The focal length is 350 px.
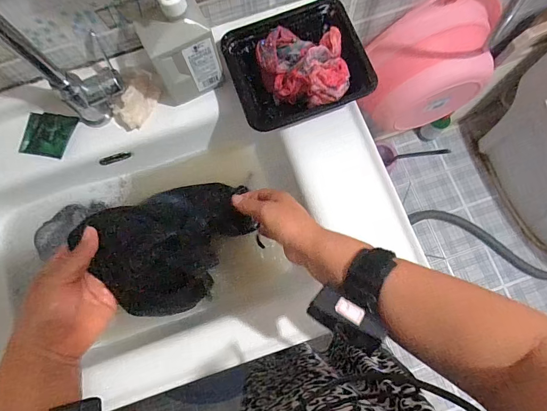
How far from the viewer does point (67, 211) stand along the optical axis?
0.61 m

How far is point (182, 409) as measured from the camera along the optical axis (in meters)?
1.19

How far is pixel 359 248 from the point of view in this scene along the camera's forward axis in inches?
14.07

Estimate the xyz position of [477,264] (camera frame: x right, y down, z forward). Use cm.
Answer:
(73.0, 21.1, 126.8)

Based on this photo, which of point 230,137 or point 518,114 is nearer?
point 230,137

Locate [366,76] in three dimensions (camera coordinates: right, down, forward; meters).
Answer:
(0.133, -0.185, 0.506)

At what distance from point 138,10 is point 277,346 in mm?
498

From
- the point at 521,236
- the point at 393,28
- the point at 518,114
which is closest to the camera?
the point at 393,28

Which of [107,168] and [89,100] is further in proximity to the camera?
[107,168]

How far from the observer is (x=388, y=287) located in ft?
1.08

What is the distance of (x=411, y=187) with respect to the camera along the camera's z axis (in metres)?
1.34

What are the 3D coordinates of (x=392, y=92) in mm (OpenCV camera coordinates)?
(275, -260, 816)

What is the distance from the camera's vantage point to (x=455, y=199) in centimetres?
133.5

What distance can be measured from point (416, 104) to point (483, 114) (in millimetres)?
577

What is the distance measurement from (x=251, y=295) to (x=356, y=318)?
317mm

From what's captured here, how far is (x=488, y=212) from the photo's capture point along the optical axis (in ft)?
4.28

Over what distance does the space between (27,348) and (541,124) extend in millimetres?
1316

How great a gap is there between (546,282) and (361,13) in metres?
1.15

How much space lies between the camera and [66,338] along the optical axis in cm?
30.0

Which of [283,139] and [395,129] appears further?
[395,129]

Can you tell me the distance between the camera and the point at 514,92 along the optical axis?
112.0 cm

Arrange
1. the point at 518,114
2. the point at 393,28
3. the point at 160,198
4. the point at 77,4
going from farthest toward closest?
the point at 518,114 → the point at 393,28 → the point at 160,198 → the point at 77,4

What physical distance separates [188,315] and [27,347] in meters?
0.31
